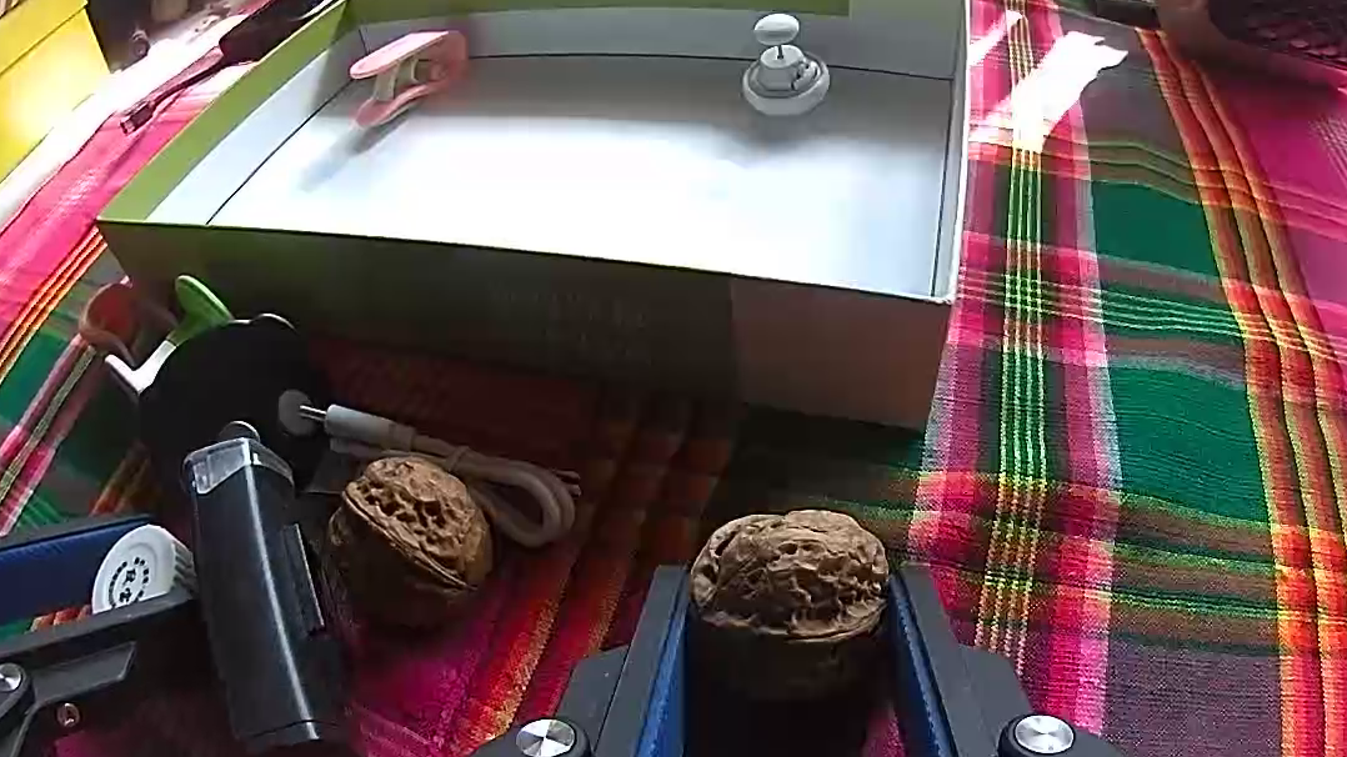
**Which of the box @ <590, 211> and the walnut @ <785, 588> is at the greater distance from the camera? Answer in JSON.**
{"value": "box"}

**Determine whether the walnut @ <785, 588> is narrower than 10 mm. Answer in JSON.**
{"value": false}

